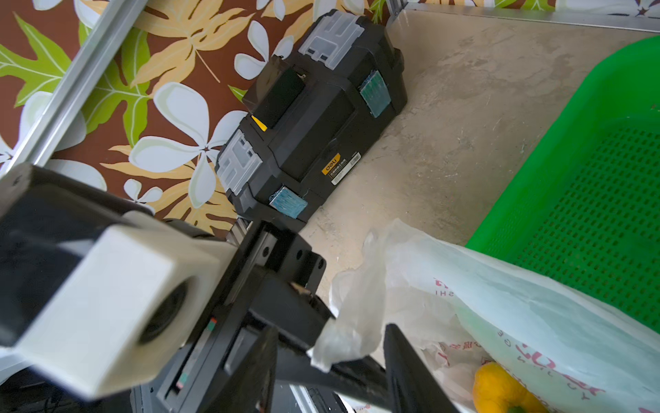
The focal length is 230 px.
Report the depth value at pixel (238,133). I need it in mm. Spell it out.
Four hundred eighty-nine millimetres
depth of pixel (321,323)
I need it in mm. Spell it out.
One hundred fourteen millimetres
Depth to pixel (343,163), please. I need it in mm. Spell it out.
Five hundred millimetres
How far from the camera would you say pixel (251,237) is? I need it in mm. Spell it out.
One hundred forty-two millimetres
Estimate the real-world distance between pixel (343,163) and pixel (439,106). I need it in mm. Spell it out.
Two hundred twenty-one millimetres
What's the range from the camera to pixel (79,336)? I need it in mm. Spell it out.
Fifty-one millimetres
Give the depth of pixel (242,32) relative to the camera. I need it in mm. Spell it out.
Four hundred sixty-seven millimetres
